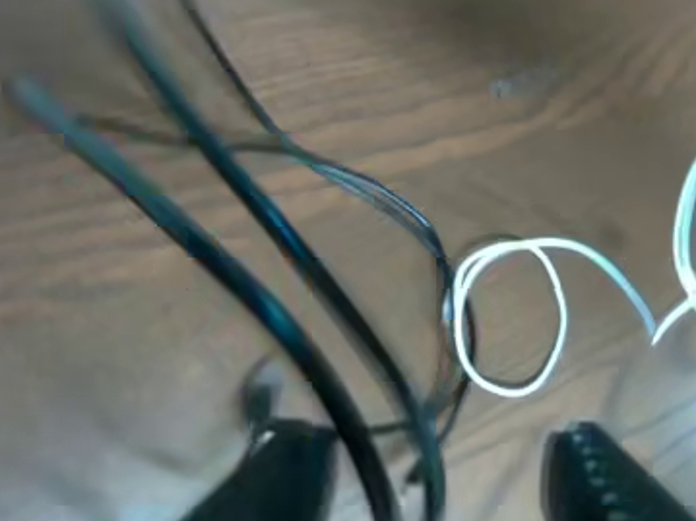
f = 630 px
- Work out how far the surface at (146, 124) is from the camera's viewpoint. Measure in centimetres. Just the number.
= 35.8
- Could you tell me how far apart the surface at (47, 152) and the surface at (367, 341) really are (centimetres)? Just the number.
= 19.6
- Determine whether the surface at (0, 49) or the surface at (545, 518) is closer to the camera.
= surface at (0, 49)
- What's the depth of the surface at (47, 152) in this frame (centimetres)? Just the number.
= 33.9
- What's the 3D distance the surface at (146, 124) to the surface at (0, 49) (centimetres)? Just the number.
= 7.6
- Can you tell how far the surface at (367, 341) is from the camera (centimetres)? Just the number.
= 37.7
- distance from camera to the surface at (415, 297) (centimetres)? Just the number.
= 39.4
